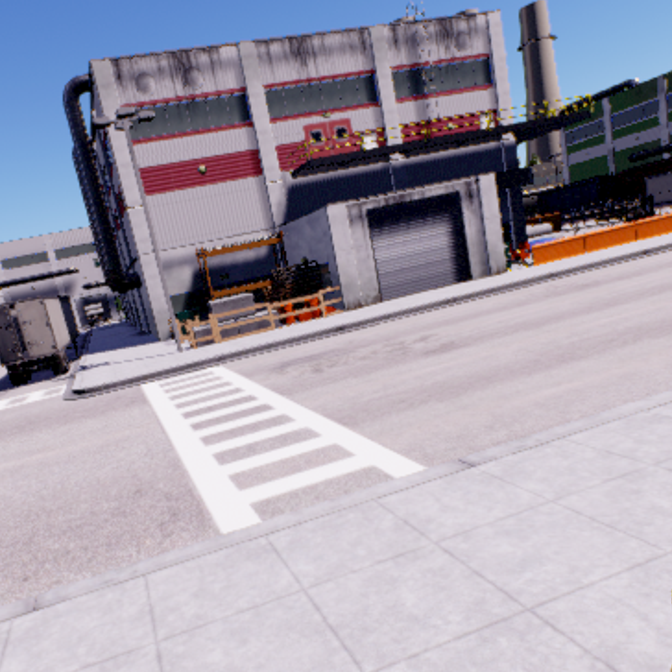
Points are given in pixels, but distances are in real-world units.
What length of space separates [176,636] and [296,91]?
1374 inches

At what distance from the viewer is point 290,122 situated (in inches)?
1384

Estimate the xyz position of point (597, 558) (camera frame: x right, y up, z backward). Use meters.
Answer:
(2.04, -1.78, -4.82)

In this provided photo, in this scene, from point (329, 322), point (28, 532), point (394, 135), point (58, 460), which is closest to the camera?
point (28, 532)

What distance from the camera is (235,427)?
39.1 ft

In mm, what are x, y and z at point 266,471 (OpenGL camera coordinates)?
(-1096, -2105, -8910)

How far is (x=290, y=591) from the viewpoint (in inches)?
195

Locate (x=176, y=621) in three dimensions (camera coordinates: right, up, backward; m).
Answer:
(-1.37, -2.45, -4.74)

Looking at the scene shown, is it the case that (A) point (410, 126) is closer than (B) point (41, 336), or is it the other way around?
(B) point (41, 336)

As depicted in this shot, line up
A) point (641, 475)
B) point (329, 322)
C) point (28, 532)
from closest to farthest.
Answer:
point (641, 475) < point (28, 532) < point (329, 322)

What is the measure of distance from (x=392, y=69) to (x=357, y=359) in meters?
26.3

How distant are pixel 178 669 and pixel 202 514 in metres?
3.60

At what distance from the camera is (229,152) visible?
33.9 metres

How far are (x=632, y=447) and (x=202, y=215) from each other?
2979 cm

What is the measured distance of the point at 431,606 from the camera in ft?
14.7

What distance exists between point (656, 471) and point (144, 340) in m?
33.4

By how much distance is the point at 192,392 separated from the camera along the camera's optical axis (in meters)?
16.7

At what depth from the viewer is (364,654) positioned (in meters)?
4.02

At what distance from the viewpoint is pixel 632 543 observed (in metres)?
4.96

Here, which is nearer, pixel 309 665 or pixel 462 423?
pixel 309 665

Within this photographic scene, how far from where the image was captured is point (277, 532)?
20.2ft

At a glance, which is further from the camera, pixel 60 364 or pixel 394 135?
pixel 394 135

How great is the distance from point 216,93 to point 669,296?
25578 millimetres
